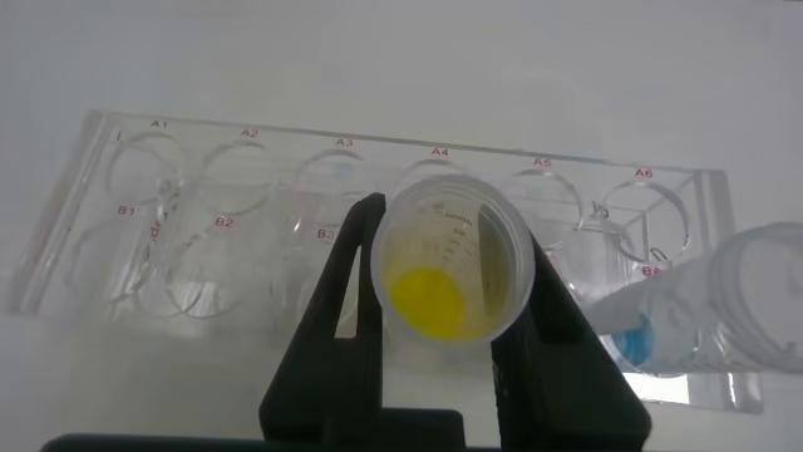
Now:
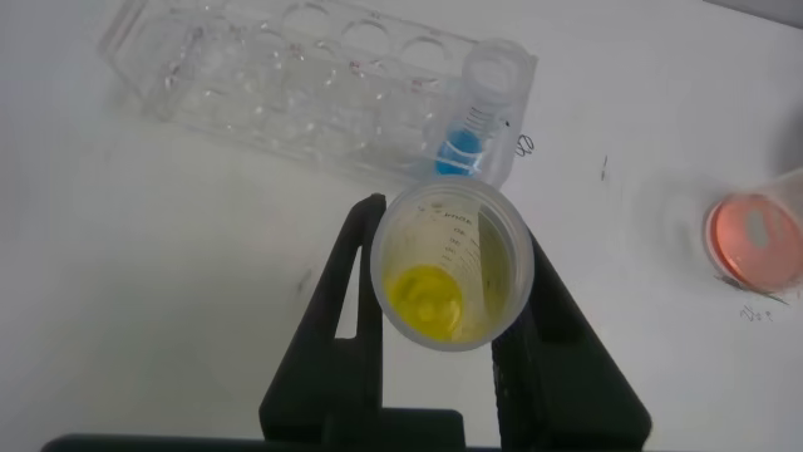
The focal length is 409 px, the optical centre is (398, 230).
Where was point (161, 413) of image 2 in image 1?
out of view
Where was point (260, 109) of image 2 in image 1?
[271, 284]
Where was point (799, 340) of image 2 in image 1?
out of view
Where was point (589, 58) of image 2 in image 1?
[697, 111]
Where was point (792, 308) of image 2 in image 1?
out of view
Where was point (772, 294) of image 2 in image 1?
out of view
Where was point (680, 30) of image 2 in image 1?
out of view
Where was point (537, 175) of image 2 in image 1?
hidden
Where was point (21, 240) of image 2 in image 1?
out of view
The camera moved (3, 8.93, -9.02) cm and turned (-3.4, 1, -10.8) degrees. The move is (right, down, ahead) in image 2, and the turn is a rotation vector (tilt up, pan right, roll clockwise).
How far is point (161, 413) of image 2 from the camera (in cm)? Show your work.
In image 1: out of view, so can't triangulate
Depth by eye ≈ 23.9 cm
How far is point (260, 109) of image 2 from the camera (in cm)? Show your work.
In image 1: (271, 284)
Lens distortion: small
Corrected for the turn = (271, 284) rotated by (3.4, -1, 10.8) degrees = (258, 234)
Disparity in y = 234 − 109 = 125 px
Pixels from centre = 234 − 230 = 4 px
Depth = (focal length × move down − pixels from centre × move ahead) / disparity = (409 × 8.93 − 4 × (-9.02)) / 125 = (3652.37 − (-36.08)) / 125 = 3688.45 / 125 = 29.5 cm
